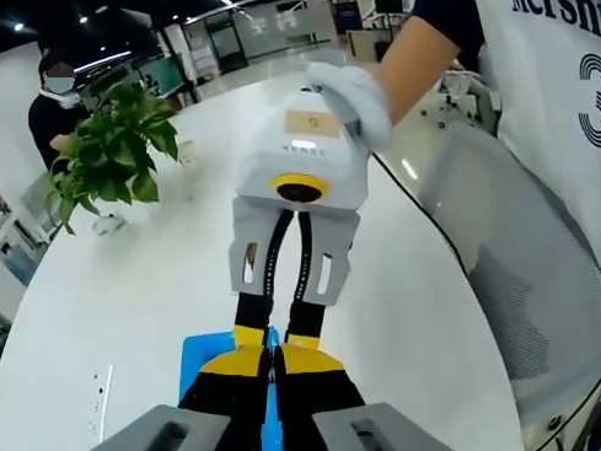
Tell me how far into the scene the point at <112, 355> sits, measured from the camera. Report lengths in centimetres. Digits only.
31.7
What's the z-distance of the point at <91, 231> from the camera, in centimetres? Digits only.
63.1
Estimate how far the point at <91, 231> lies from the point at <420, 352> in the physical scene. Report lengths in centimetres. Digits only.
89.7
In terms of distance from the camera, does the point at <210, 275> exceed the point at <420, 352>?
yes
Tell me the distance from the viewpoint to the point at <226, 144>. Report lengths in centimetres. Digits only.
80.6
